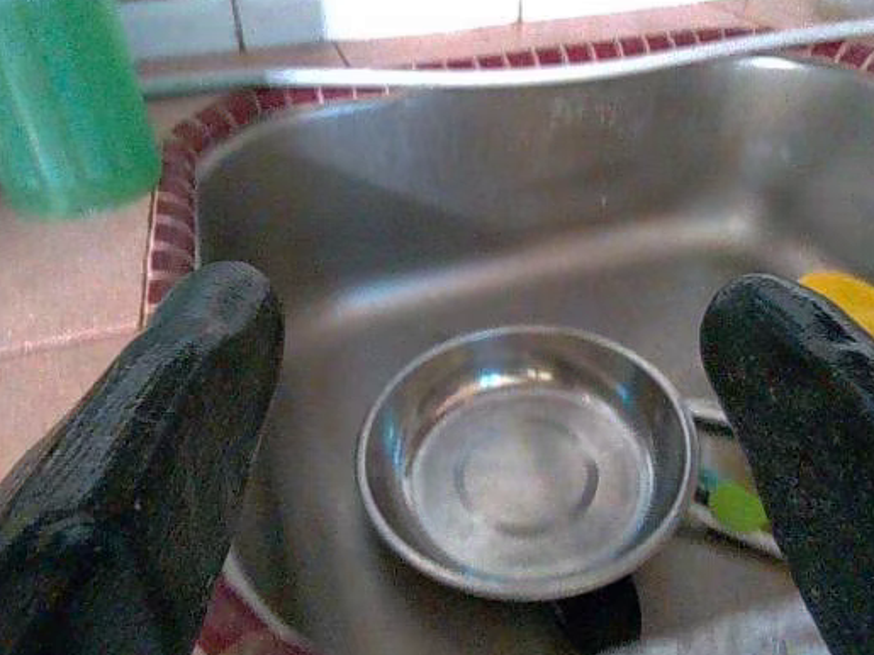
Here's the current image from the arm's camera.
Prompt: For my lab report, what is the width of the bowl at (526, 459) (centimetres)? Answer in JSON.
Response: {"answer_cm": 16.2}

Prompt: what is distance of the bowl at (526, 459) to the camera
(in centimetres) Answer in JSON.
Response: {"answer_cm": 36.0}

